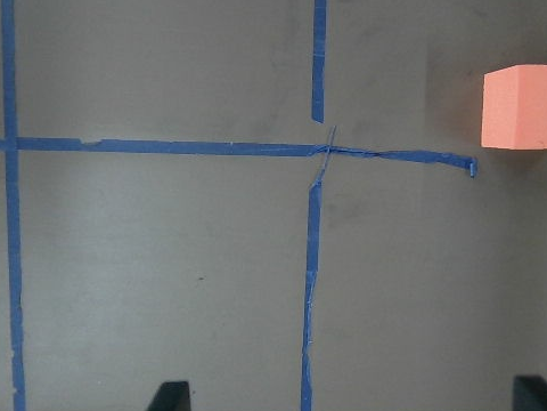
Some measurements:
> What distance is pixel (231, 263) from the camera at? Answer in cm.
Approx. 44.9 cm
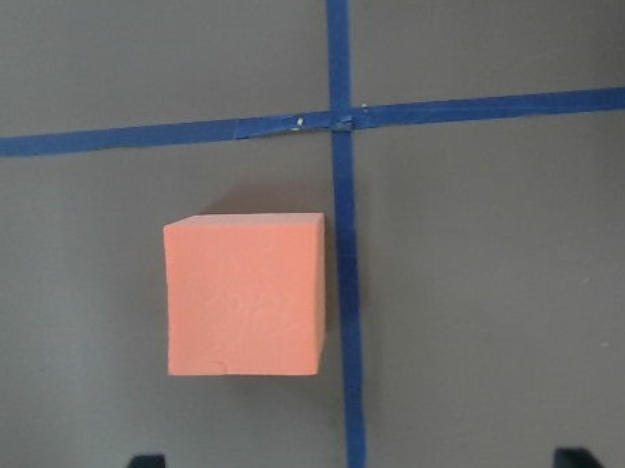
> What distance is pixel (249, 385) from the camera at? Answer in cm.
Approx. 31.2 cm
